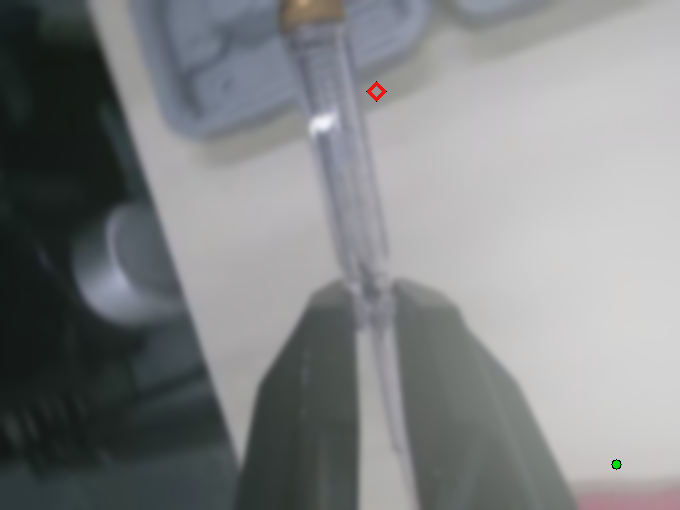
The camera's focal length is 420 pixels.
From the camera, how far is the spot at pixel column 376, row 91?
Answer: ~172mm.
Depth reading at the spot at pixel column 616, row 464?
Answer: ~162mm.
